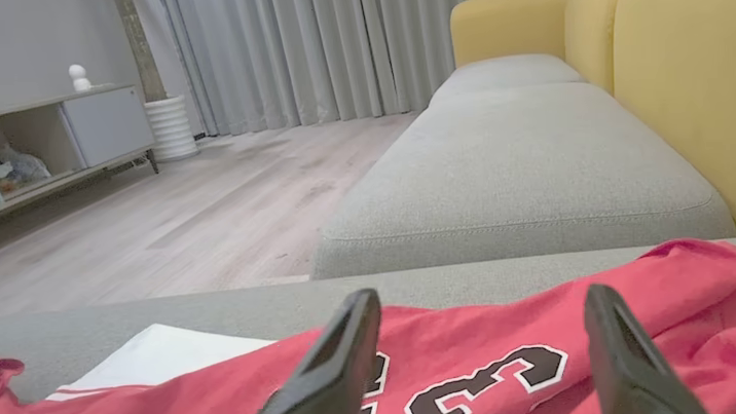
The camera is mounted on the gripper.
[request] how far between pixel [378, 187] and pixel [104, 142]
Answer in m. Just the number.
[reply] 2.4
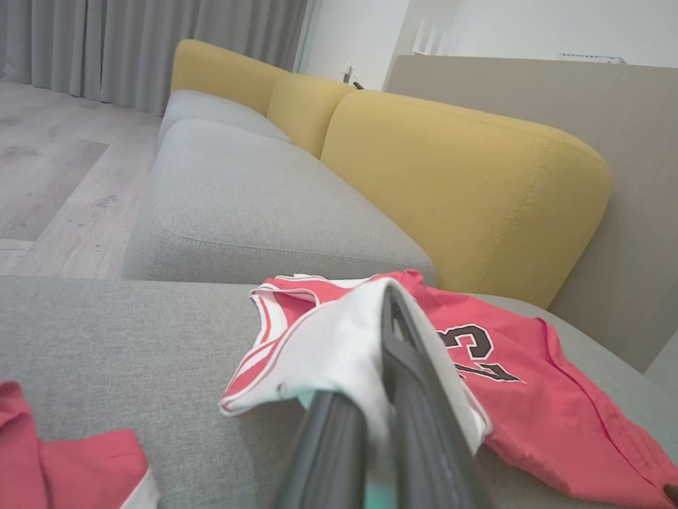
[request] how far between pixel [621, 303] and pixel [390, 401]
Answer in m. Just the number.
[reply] 0.9
